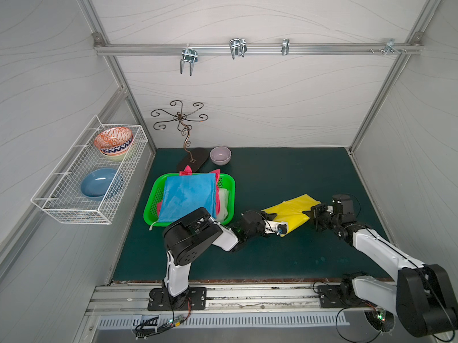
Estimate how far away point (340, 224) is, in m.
0.678
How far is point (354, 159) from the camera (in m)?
1.254
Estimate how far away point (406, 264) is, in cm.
46.4
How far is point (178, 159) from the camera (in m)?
1.165
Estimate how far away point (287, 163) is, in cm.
118.6
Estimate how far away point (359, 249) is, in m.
0.606
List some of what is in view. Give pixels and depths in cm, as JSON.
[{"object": "aluminium base rail", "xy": [265, 299], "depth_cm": 76.2}, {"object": "brown metal jewelry stand", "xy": [185, 128], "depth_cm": 98.5}, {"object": "small purple bowl", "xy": [220, 156], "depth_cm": 116.1}]
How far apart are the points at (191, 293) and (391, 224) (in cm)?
91.7
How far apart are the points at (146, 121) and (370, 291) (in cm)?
117.4
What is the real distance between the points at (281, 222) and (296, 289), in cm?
25.4
